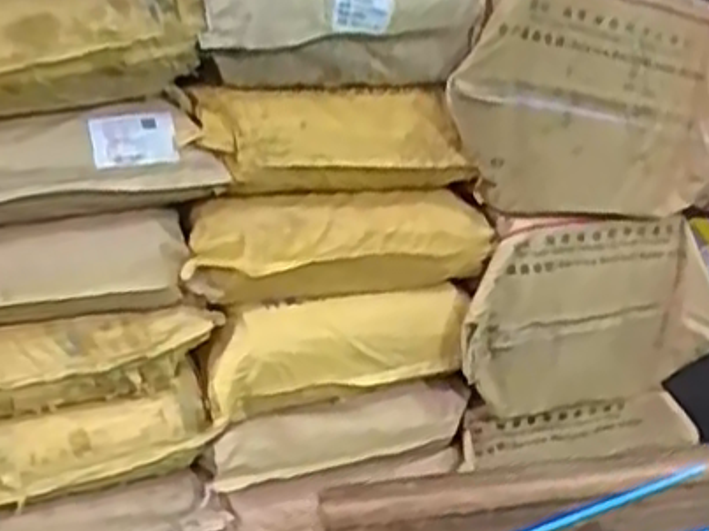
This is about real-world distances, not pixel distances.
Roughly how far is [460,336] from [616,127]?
0.365m

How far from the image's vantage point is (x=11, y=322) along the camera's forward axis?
1286 millimetres

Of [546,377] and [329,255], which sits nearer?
[329,255]

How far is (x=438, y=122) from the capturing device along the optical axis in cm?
139.5

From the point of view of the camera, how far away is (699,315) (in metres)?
1.493

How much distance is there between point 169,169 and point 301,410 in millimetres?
387

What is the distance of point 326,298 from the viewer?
139.7 cm

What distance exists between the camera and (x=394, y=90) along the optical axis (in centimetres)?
136.0

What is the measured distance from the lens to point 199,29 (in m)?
1.271

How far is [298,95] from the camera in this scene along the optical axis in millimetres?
1299

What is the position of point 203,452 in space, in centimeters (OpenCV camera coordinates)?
(-20.8, 25.9, 138.8)

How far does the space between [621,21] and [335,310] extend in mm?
549

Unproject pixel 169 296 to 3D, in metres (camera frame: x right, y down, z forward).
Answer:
(-0.240, 0.040, 1.317)

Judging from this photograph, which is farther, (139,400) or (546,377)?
(546,377)

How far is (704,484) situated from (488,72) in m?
0.927

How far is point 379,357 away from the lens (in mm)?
1433

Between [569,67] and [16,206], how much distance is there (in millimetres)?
730

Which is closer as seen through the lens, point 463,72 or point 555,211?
point 463,72

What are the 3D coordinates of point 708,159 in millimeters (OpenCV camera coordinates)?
(486, -147, 1368)

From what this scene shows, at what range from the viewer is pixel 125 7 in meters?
1.233

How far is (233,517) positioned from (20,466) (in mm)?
297
